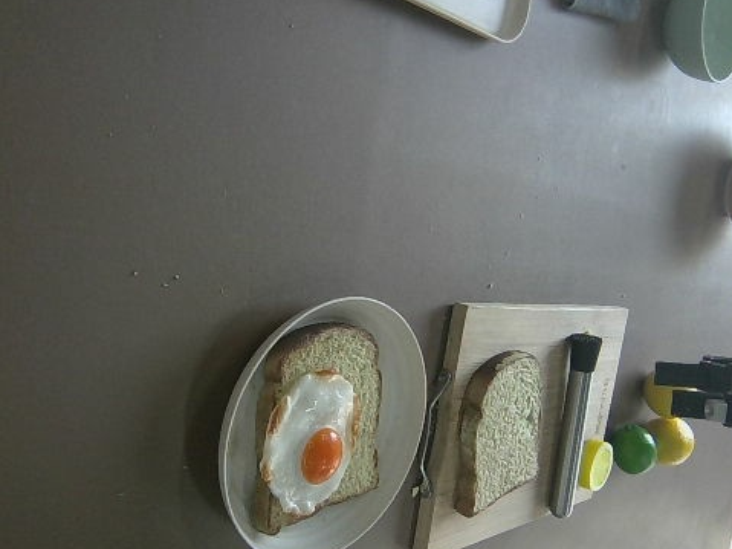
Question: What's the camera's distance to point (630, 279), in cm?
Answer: ~89.3 centimeters

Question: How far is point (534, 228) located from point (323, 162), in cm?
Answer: ~29.2 centimeters

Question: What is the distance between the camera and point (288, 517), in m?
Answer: ~0.490 meters

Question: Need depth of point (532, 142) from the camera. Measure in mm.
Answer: ~686 millimeters

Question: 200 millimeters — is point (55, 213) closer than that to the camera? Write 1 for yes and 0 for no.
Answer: 0

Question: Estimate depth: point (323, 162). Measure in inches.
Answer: ~19.5 inches

